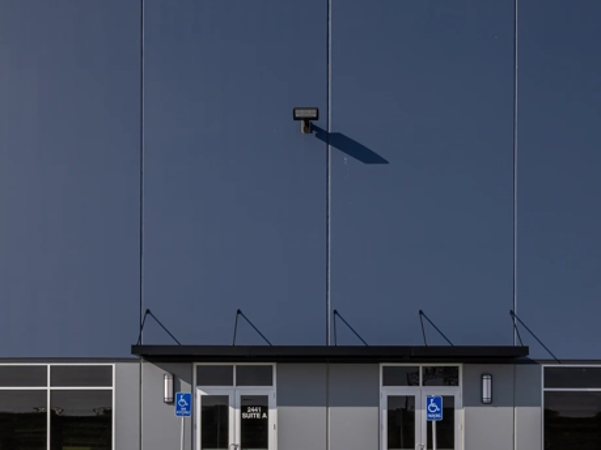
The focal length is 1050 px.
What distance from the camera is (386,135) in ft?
77.6

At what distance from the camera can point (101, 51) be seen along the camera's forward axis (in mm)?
23929

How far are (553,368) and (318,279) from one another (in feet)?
18.5

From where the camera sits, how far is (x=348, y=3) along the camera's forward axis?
23.9 m

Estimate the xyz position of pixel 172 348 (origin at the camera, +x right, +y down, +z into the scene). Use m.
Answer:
(-2.77, 2.67, 22.89)

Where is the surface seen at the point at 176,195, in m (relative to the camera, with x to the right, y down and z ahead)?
(-2.82, -0.67, 23.83)

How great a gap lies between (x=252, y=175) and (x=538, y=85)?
6860 mm

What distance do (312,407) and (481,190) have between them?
6190 millimetres

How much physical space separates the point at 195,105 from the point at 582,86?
8837mm

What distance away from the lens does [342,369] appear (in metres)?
23.6

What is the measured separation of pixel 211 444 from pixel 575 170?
10281mm

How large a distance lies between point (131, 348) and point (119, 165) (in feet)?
13.6

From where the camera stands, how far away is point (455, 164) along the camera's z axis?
23.6 metres

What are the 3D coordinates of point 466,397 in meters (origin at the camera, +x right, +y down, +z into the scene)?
(3.75, 3.87, 23.64)

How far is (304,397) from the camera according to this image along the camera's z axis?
930 inches

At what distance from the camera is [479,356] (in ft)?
75.2

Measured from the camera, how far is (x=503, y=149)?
23622 millimetres

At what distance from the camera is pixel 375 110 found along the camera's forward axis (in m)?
23.7
